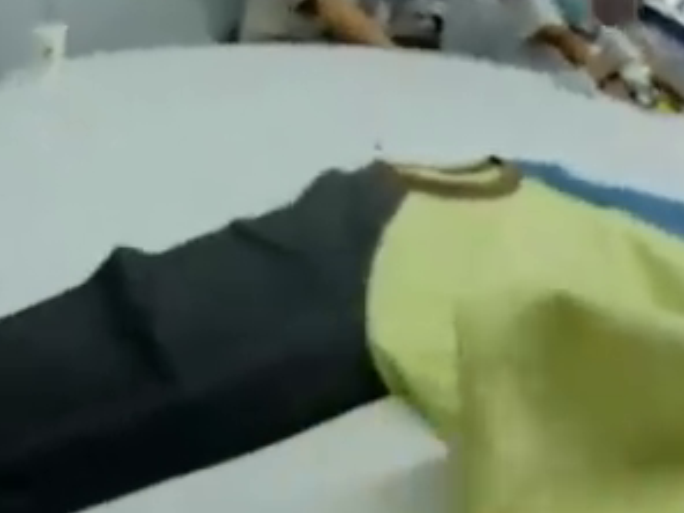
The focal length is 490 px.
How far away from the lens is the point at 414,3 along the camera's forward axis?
224.7 centimetres

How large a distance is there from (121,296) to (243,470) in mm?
108

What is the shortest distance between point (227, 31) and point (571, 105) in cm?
98.0

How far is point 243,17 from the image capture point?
49.17 inches

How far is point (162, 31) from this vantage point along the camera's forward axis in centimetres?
221.0

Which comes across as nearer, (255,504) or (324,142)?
(255,504)

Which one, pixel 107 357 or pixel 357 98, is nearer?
pixel 107 357

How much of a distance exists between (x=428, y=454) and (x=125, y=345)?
5.21 inches

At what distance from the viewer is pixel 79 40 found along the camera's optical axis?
6.639 feet

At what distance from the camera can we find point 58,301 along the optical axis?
0.708ft

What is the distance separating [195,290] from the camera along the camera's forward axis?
229 millimetres

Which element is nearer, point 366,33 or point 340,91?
point 340,91

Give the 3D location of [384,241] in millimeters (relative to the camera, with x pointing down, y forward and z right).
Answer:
(-9, 281, 24)

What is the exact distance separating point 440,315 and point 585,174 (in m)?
0.329

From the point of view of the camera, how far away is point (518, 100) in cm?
72.3

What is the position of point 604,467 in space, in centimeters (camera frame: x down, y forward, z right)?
(7.6, 14.7, 9.3)

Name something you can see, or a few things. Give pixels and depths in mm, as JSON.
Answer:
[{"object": "dark grey sleeve", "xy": [70, 391], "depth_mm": 171}]

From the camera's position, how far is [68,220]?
285 mm
